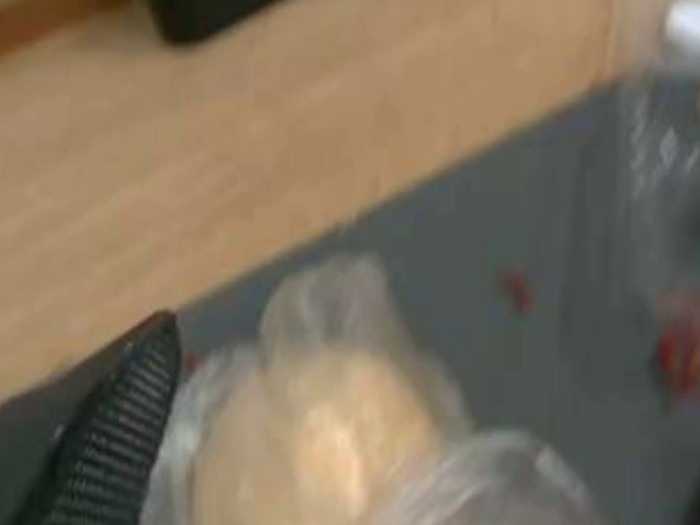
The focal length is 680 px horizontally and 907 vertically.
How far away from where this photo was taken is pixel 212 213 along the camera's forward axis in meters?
0.295

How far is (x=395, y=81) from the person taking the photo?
322 mm

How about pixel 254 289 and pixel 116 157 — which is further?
pixel 116 157

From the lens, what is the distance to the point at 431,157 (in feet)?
0.954

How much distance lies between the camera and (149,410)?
0.368 ft

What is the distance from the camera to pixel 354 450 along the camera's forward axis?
0.162 meters

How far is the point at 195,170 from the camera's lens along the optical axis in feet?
1.018

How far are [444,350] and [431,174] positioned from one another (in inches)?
2.71

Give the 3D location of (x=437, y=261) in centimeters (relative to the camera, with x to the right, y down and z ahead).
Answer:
(3.4, 0.0, 26.0)

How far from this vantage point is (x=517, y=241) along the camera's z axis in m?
0.258

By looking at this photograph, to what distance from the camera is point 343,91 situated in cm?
32.2

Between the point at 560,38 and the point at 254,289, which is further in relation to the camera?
the point at 560,38

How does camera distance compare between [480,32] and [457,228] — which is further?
[480,32]

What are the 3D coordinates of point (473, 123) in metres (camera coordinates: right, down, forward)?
(0.055, -0.046, 0.298)

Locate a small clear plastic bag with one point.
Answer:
[332,485]

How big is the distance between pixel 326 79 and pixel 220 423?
0.173 m

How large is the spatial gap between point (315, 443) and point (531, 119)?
0.175 metres

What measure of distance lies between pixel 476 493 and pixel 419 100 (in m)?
0.182
